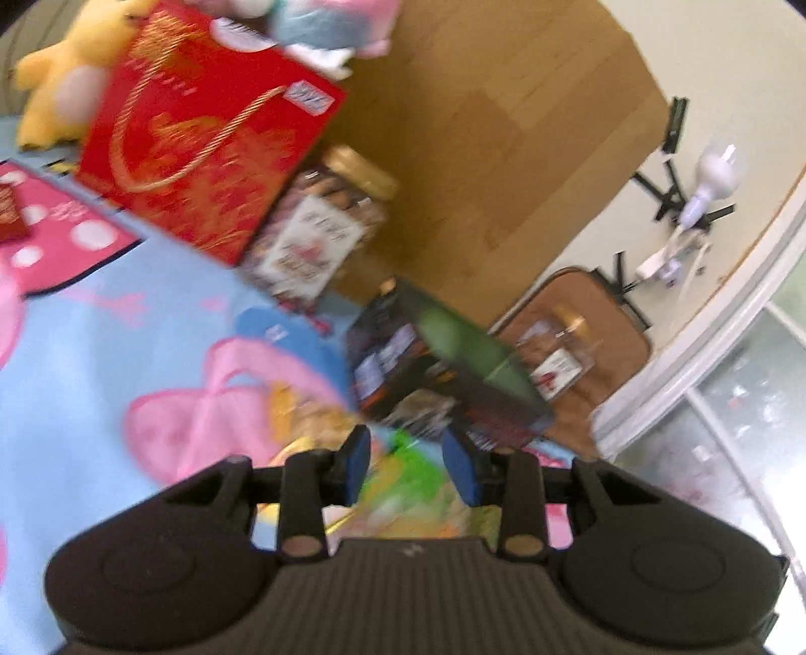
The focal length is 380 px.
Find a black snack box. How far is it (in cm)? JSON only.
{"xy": [407, 344], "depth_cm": 28.0}
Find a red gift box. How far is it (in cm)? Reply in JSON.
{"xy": [205, 121], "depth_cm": 23.2}
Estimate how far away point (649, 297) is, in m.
0.610
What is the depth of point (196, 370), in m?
0.214
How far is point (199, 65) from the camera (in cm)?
20.0
